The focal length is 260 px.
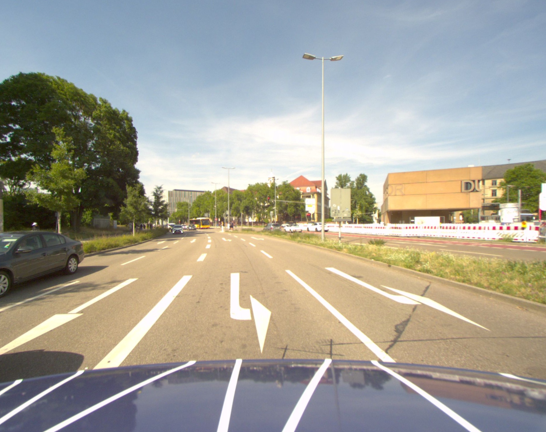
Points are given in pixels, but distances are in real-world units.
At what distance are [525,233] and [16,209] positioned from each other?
5135 cm

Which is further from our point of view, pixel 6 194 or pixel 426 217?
pixel 426 217

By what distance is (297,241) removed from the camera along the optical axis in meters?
18.5

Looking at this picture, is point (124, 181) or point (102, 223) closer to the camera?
point (124, 181)

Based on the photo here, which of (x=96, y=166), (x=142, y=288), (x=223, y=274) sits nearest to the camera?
(x=142, y=288)

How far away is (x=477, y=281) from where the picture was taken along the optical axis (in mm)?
7099

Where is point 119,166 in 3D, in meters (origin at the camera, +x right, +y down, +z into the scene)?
(-18.49, -5.85, 29.51)

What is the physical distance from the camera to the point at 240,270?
347 inches

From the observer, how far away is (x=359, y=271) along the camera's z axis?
341 inches

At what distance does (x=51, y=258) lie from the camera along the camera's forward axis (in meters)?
6.74

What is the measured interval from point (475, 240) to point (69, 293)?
23.8 metres

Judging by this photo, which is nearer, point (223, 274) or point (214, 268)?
point (223, 274)

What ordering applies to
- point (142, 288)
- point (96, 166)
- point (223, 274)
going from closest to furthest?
point (142, 288) < point (223, 274) < point (96, 166)

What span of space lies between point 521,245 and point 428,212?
2149cm

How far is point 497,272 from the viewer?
803cm

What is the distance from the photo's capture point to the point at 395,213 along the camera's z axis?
39.0 metres

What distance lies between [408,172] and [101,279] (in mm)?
35902

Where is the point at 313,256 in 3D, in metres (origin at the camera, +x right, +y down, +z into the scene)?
(1.71, 1.87, 12.30)

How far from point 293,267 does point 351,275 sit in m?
2.14

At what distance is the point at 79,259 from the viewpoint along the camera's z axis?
316 inches

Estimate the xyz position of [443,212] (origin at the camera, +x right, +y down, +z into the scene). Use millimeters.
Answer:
(21608, -331, 37614)

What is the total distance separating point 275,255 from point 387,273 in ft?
18.6

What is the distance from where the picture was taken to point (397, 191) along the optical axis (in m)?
35.6
